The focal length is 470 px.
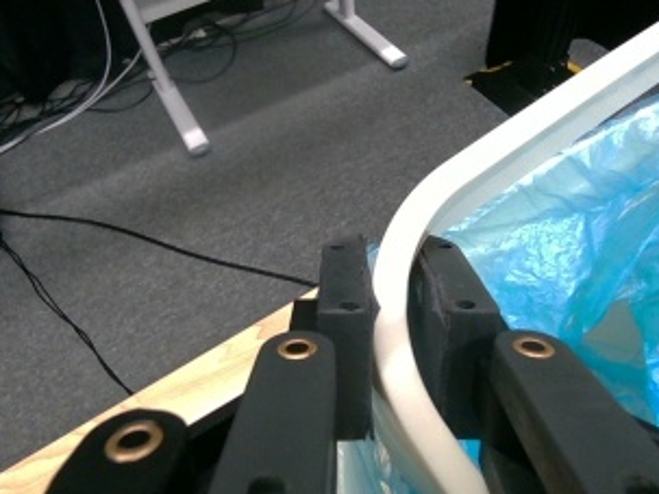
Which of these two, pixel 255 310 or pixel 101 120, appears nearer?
pixel 255 310

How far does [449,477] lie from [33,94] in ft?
6.655

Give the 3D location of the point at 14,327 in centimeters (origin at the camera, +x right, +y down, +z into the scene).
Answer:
(-79.8, 20.4, 120.4)

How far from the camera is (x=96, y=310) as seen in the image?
1210 millimetres

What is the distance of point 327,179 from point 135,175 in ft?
1.962

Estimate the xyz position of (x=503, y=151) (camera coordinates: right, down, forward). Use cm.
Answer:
(4.0, -2.2, 10.8)

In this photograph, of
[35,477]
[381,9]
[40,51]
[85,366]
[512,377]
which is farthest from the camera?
[381,9]

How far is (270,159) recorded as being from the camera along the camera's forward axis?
144.7 centimetres

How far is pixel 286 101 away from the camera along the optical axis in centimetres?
160.0

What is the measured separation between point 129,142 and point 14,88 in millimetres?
524

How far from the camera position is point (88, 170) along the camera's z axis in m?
1.503

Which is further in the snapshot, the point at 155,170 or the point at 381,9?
the point at 381,9

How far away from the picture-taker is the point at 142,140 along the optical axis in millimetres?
1561

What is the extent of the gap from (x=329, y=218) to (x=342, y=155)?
0.789ft

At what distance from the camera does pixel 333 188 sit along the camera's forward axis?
1.358 metres

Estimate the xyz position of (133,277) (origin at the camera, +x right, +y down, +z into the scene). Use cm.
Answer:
(-51.5, 8.0, 125.3)

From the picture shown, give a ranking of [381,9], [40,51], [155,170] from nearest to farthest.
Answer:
[155,170], [40,51], [381,9]

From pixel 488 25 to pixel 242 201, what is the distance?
1157mm

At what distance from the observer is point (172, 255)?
1.283m

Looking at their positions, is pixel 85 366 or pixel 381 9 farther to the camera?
pixel 381 9

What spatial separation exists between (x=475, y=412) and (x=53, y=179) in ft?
5.552

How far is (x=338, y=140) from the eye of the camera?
1467 mm

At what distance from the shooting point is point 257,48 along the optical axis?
1.789 m
